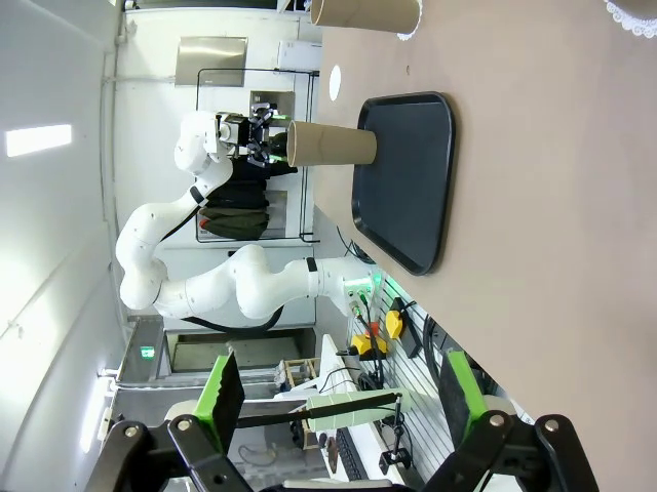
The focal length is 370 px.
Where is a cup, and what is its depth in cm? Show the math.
Location: (315, 144)
Opposite edges: (332, 126), (332, 164)
Apparent size = 164 - 126 = 38 px
Physical size ≈ 7.0 cm
Distance from the camera = focal length · physical size / apparent size = 370 · 7.0 / 38 = 68.2 cm
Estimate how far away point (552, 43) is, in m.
0.264
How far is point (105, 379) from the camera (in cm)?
320.6
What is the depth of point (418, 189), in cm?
53.5
